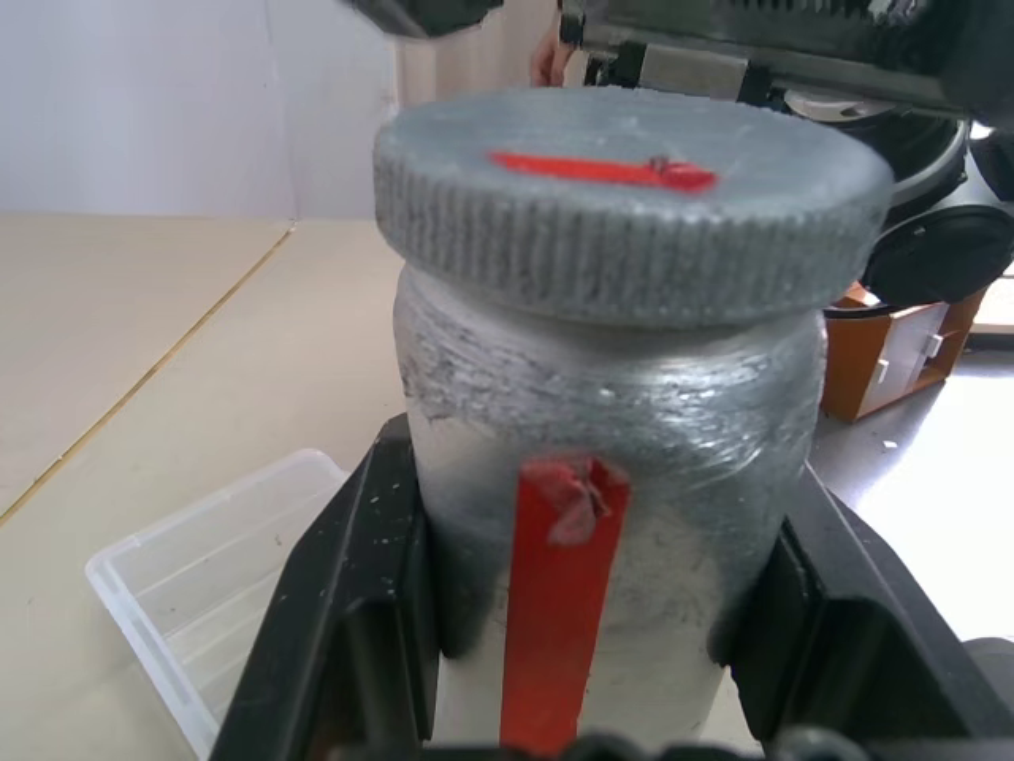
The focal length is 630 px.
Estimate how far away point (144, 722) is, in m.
0.203
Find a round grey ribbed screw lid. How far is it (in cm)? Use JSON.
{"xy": [731, 254], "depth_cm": 5.0}
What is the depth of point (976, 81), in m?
0.087
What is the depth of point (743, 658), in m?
0.072
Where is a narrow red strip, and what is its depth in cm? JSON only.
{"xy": [541, 722], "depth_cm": 7.2}
